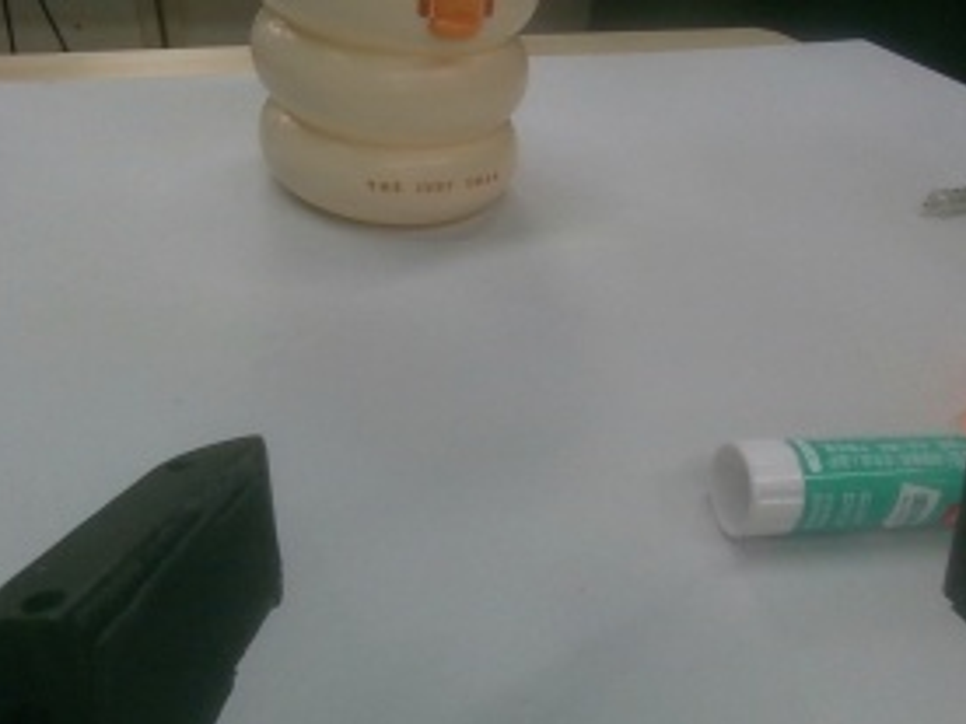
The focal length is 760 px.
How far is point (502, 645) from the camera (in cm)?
17.1
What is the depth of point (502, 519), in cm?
19.7
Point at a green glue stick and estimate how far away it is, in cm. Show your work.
Location: (824, 484)
Opposite edges: (838, 439), (843, 530)
Size in pixels = sqrt((843 - 838)^2 + (530 - 439)^2) = 91 px
True size ≈ 2.4 cm
Distance = focal length * true size / size in pixels = 760 * 2.4 / 91 = 20.0 cm
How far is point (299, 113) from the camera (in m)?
0.263
